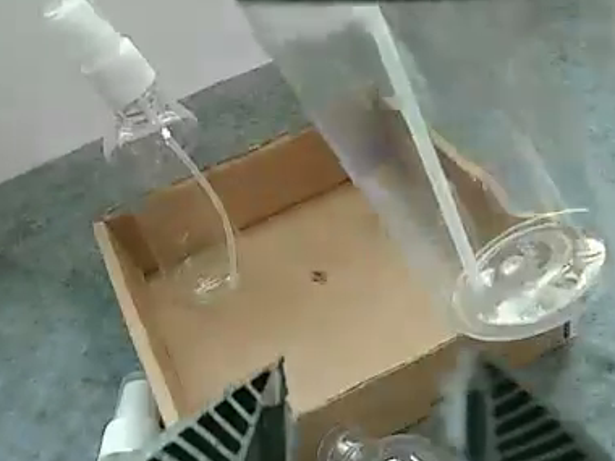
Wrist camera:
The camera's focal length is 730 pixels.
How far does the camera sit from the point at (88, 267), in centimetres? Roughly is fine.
38 cm.
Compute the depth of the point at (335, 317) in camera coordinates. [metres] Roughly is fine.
0.32 m.
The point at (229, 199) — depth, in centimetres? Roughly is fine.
36 cm.
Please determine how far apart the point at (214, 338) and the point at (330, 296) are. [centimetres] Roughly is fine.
6 cm.
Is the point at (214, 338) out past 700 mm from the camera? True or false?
False.
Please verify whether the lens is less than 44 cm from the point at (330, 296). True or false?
True.
